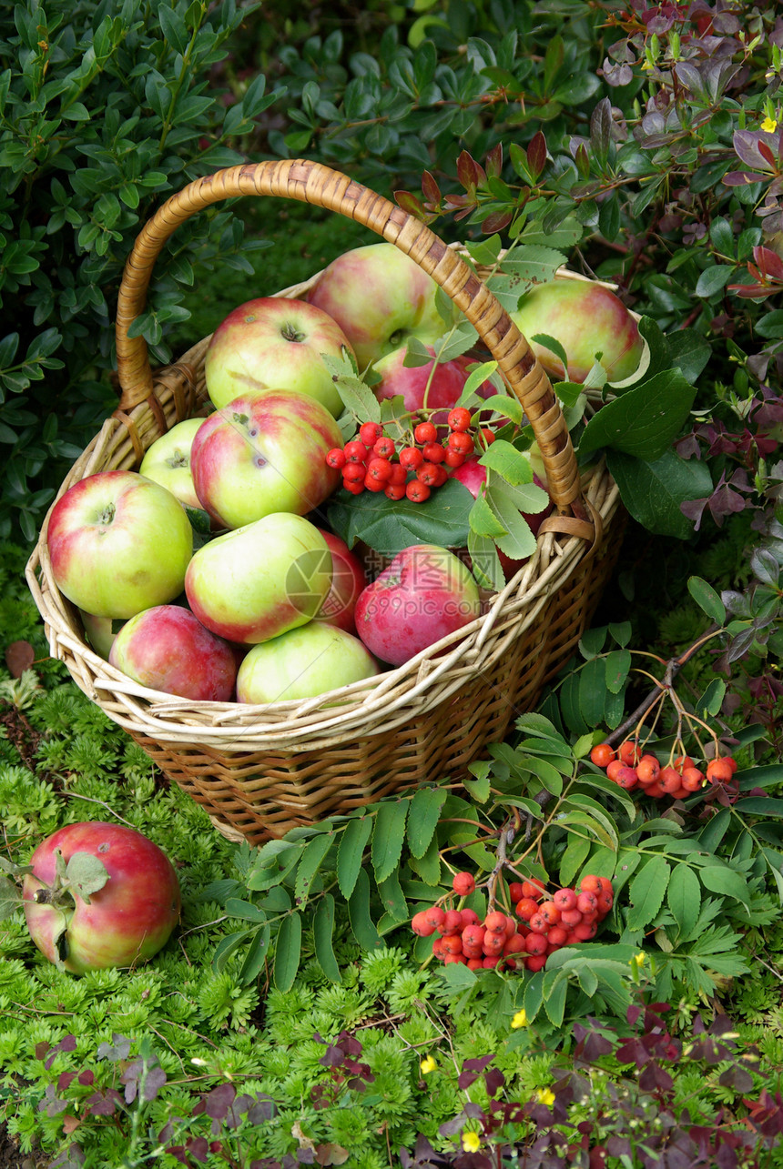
**What is the maximum extent of the red rowan berry cluster located at (519, 927)?**
9.2cm

**I'm about to grab the apple on ground located at (99, 898). How wide is it?**
7.3cm

**For my lab report, what is the width of the wicker basket located at (392, 702)?**
31.8cm

**What is the Euclidean distance between the red rowan berry cluster located at (519, 927) and the green leaf in basket located at (402, 519)?**
21.5cm

